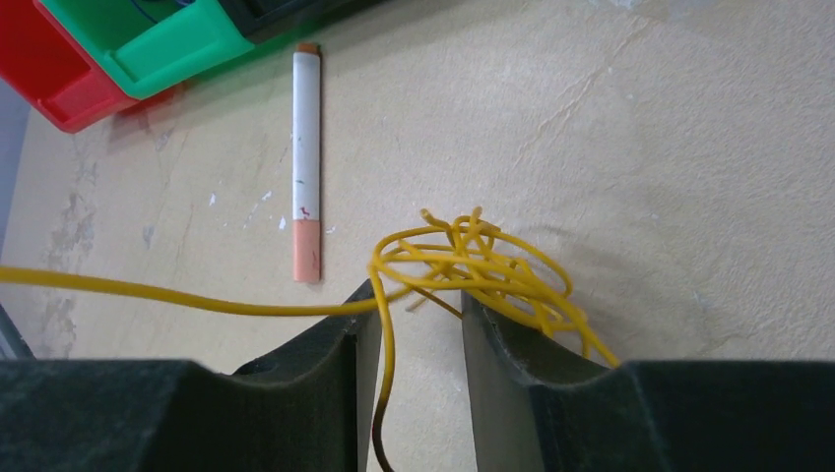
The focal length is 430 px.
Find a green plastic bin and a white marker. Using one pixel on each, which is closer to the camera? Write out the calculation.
Green plastic bin: pixel (149, 54), depth ≈ 24.3 cm
White marker: pixel (305, 58), depth ≈ 21.7 cm
Comparison: 21.7 < 24.3
Closer to the camera: white marker
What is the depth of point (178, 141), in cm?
30.0
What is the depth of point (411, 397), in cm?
17.9
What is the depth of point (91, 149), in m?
0.384
